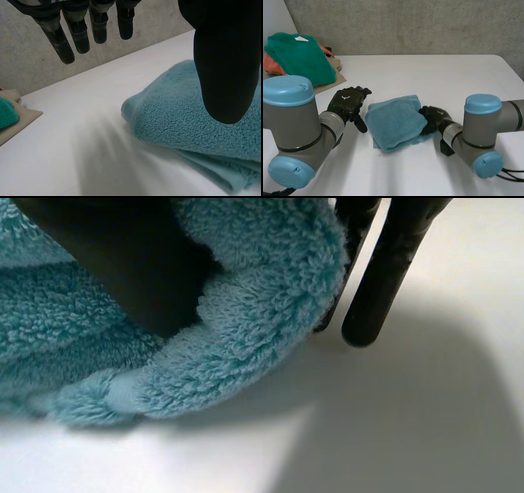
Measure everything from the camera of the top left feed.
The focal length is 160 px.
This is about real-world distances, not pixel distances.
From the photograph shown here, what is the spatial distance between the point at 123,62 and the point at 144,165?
19.79 inches

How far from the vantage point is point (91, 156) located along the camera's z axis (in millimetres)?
237

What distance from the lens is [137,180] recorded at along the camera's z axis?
0.185 m

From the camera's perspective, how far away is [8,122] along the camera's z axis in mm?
336

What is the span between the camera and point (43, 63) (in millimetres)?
617

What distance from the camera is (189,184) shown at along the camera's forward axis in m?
0.166

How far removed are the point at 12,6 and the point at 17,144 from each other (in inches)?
18.70

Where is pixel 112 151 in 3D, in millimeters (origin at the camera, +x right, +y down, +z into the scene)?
(-27, 76, 235)

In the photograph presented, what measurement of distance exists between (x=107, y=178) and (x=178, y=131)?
10.7cm

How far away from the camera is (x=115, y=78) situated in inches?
19.51

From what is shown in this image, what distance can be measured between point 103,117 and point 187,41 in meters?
0.522

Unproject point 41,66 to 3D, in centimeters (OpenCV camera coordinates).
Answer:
(-34.9, -12.7, 61.7)

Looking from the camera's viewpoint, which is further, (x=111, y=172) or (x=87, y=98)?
(x=87, y=98)

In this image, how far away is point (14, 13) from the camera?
530mm

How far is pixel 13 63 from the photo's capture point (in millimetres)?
576

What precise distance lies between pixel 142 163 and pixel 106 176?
0.156ft

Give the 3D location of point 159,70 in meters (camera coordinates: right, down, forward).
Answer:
(0.081, -0.081, 0.454)

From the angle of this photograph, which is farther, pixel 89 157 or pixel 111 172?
pixel 89 157

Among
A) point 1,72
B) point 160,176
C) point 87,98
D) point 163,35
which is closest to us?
point 160,176

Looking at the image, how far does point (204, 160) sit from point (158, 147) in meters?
0.062

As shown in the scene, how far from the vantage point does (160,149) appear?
0.215 m

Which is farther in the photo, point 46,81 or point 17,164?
point 46,81

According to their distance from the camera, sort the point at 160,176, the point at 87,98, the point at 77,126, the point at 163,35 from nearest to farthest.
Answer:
the point at 160,176
the point at 77,126
the point at 87,98
the point at 163,35
